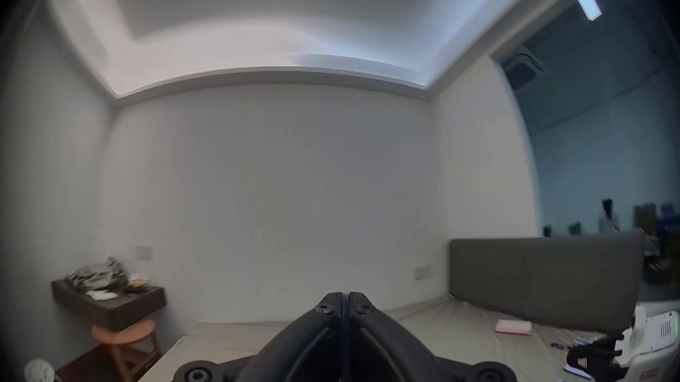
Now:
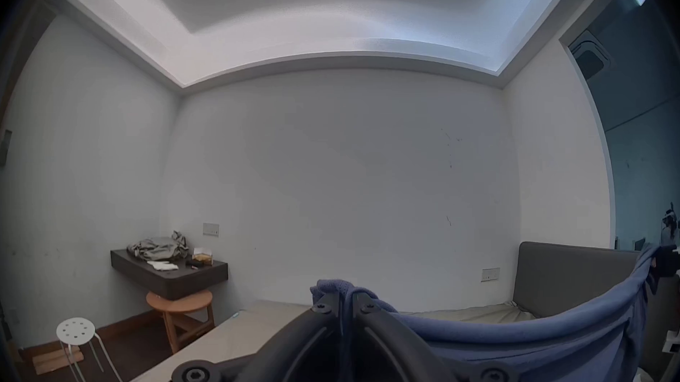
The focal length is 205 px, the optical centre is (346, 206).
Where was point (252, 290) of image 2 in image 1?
[193, 314]
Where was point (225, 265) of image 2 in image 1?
[161, 290]
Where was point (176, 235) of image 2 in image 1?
[110, 260]
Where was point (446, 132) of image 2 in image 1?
[373, 146]
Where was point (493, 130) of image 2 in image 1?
[420, 141]
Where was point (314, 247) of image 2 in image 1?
[248, 265]
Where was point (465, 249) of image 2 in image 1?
[396, 254]
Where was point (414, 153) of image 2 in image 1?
[342, 166]
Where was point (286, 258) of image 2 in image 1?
[222, 278]
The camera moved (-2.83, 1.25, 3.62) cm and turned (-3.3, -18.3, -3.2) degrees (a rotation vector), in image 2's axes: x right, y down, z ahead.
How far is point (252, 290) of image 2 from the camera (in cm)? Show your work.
In image 1: (193, 314)
Lens distortion: too large to triangulate
Depth by eye: about 137.9 cm
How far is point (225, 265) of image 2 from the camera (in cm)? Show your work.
In image 1: (161, 290)
Lens distortion: too large to triangulate
Depth by eye: about 137.4 cm
